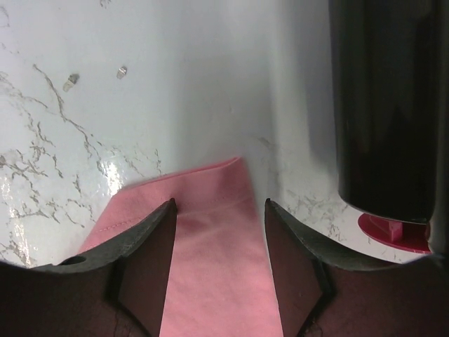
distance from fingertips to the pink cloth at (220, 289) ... 5.5 cm
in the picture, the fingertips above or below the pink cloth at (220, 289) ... above
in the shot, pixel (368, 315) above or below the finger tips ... below
